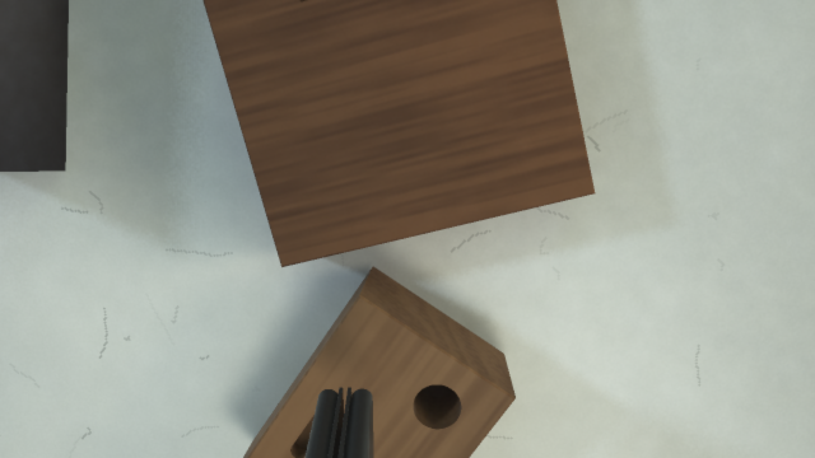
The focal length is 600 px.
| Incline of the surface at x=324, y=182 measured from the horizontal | 0 deg |
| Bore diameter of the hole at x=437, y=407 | 1.2 cm |
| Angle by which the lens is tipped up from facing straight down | 11 deg |
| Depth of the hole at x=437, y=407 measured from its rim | 1.7 cm |
